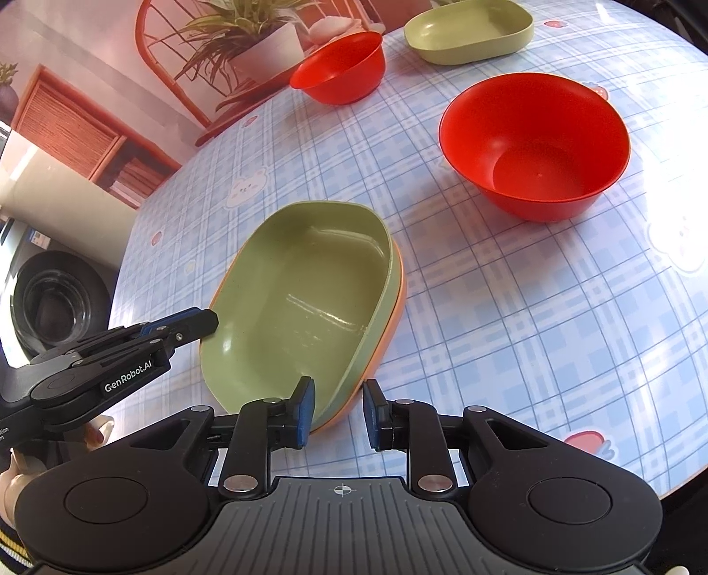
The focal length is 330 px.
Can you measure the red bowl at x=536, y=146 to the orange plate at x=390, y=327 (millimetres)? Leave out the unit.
169
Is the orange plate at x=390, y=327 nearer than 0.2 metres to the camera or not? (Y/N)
Y
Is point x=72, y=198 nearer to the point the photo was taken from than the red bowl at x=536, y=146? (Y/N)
N
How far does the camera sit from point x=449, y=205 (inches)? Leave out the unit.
8
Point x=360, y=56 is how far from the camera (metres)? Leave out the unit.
0.30
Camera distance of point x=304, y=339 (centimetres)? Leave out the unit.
20
